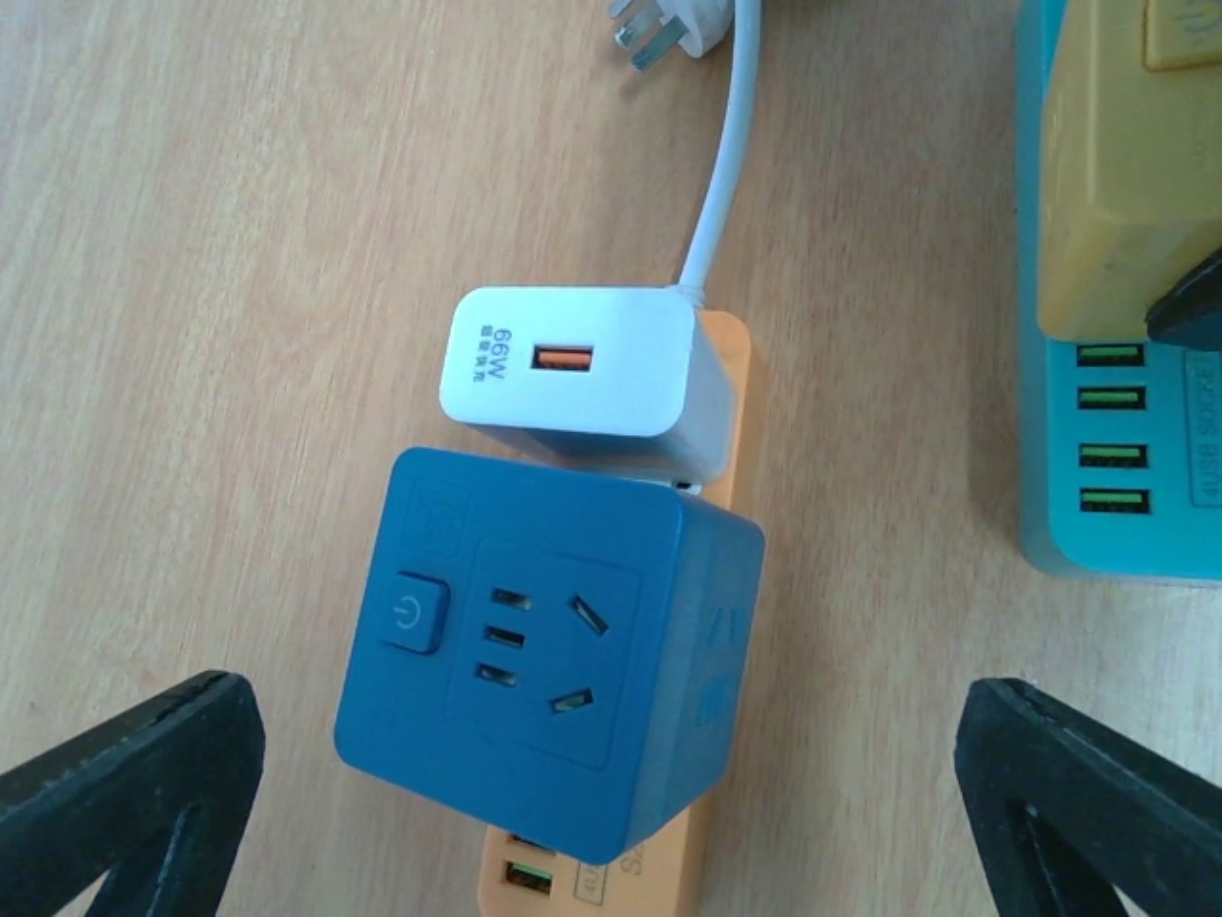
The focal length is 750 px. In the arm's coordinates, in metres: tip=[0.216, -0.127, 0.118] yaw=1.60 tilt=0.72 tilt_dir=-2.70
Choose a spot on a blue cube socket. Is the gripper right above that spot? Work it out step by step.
Blue cube socket: pixel (548, 648)
Where the gripper would land: (655, 698)
Offset right in the picture: about -0.018 m
Offset up in the picture: about 0.008 m
Picture right, in the arm's axes = (cos(yaw), sin(yaw)) = (cos(1.60), sin(1.60)) = (-0.029, 1.000)
Picture up, in the arm's axes = (-sin(yaw), cos(yaw)) = (-1.000, -0.029)
Move = offset right * picture right + offset up * picture up = -0.018 * (-0.029, 1.000) + 0.008 * (-1.000, -0.029) = (-0.007, -0.018) m
New position = tip + move = (0.216, -0.127) + (-0.007, -0.018) = (0.209, -0.145) m
Distance to move = sqrt((-0.007)^2 + (-0.018)^2) = 0.019 m
Lined up (within 0.02 m)? 0.019 < 0.02, so yes
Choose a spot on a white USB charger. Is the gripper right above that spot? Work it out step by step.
White USB charger: pixel (587, 377)
Where the gripper would land: (655, 698)
Offset right in the picture: about -0.015 m
Offset up in the picture: about 0.055 m
Picture right, in the arm's axes = (cos(yaw), sin(yaw)) = (cos(1.60), sin(1.60)) = (-0.029, 1.000)
Picture up, in the arm's axes = (-sin(yaw), cos(yaw)) = (-1.000, -0.029)
Move = offset right * picture right + offset up * picture up = -0.015 * (-0.029, 1.000) + 0.055 * (-1.000, -0.029) = (-0.055, -0.017) m
New position = tip + move = (0.216, -0.127) + (-0.055, -0.017) = (0.161, -0.144) m
Distance to move = sqrt((-0.055)^2 + (-0.017)^2) = 0.058 m
Lined up (within 0.02 m)? 0.058 >= 0.02, so no
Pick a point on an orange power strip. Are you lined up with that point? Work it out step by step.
Orange power strip: pixel (527, 879)
Where the gripper would land: (655, 698)
Offset right in the picture: about -0.052 m
Offset up in the picture: about -0.053 m
Picture right, in the arm's axes = (cos(yaw), sin(yaw)) = (cos(1.60), sin(1.60)) = (-0.029, 1.000)
Picture up, in the arm's axes = (-sin(yaw), cos(yaw)) = (-1.000, -0.029)
Move = offset right * picture right + offset up * picture up = -0.052 * (-0.029, 1.000) + (-0.053) * (-1.000, -0.029) = (0.055, -0.050) m
New position = tip + move = (0.216, -0.127) + (0.055, -0.050) = (0.271, -0.177) m
Distance to move = sqrt(0.055^2 + (-0.050)^2) = 0.074 m
Lined up (within 0.02 m)? 0.074 >= 0.02, so no
